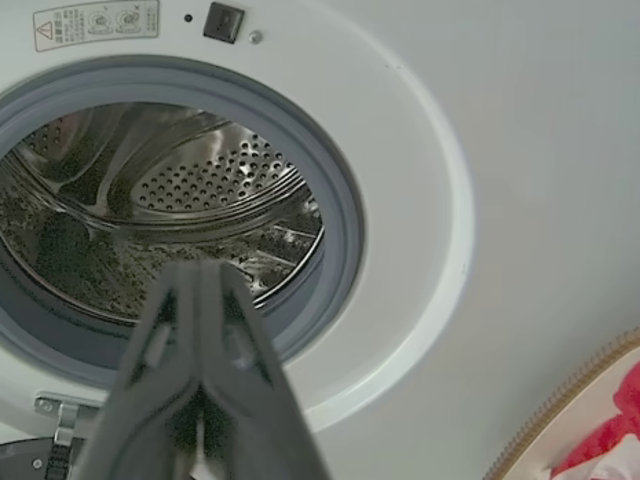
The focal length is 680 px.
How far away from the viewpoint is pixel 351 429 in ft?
2.198

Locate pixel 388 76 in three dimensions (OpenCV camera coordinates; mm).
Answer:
(43, -108, 462)

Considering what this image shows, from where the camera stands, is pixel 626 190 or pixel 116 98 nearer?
pixel 116 98

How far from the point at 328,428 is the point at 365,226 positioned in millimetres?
227

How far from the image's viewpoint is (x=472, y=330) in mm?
599

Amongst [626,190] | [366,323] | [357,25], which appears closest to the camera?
[357,25]

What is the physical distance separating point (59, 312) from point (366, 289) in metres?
0.289

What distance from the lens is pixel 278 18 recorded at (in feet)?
1.397

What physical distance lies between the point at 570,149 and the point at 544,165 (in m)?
0.019

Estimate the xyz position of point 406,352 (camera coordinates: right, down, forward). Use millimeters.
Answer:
(73, 99, 617)

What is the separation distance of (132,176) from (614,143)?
2.011ft

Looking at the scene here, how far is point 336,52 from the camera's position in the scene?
1.465ft

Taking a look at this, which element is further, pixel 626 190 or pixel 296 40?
pixel 626 190

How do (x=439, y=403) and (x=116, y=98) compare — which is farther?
(x=439, y=403)

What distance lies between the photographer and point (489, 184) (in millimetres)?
506

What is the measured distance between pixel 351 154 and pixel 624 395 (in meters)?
0.228

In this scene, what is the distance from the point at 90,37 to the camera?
16.32 inches

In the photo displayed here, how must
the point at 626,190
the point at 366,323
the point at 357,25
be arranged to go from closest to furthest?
the point at 357,25, the point at 626,190, the point at 366,323

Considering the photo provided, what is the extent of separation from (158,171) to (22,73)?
1.609 ft

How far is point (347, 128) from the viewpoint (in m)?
0.484

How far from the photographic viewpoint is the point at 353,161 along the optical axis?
1.643 ft

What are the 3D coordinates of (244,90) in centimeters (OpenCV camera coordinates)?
(-5.1, -10.1, 45.3)

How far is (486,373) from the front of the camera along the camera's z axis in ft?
2.090
